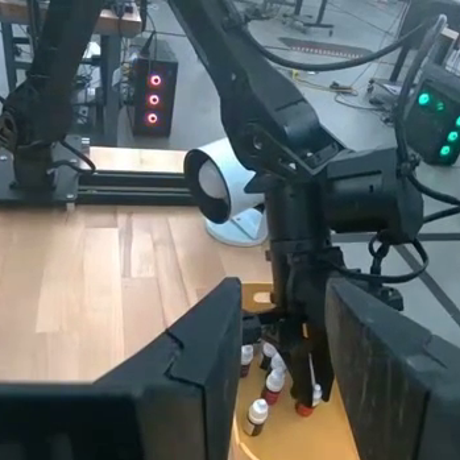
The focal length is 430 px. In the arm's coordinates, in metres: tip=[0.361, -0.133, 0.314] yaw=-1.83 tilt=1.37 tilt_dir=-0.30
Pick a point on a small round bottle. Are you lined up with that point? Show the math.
Small round bottle: at (258, 409)
Where the gripper would land if lowered vertically: below the picture
Gap right in the picture ≈ 0.061 m
Gap up in the picture ≈ 0.163 m
Picture right, in the arm's axes = (cos(yaw), sin(yaw)) = (cos(-1.83), sin(-1.83)) = (-0.256, -0.967)
Picture up, in the arm's axes = (-sin(yaw), cos(yaw)) = (0.967, -0.256)
Move = gap right × picture right + gap up × picture up = 0.061 × (-0.256, -0.967) + 0.163 × (0.967, -0.256) = (0.142, -0.101) m
Target = tip + move = (0.361, -0.133) + (0.142, -0.101) = (0.503, -0.234) m
Distance to move = √(0.142² + (-0.101)²) = 0.174 m
Lined up (within 0.02 m)? 0.174 ≥ 0.02, so no
